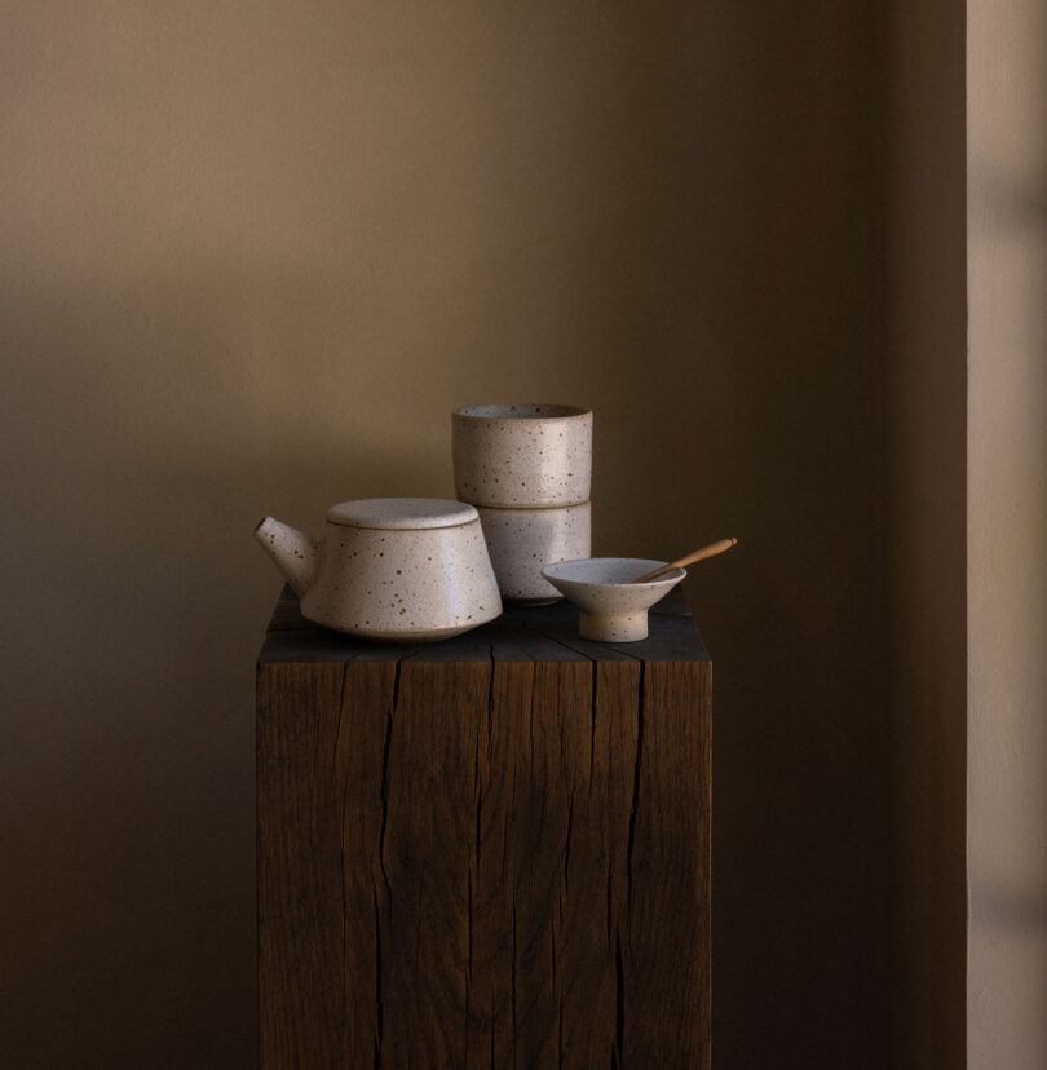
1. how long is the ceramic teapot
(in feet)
0.5
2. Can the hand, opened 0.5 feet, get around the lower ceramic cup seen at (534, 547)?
Yes.
